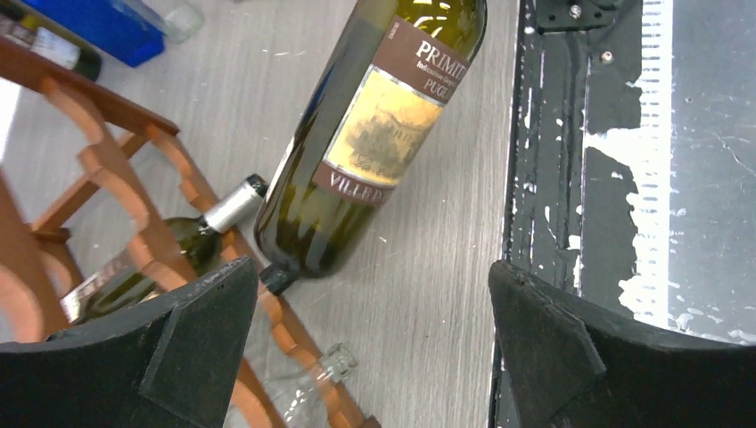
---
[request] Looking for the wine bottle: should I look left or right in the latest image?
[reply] Left.
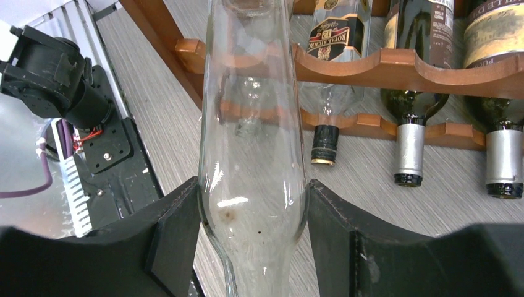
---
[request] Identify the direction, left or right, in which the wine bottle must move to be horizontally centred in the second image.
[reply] Left.
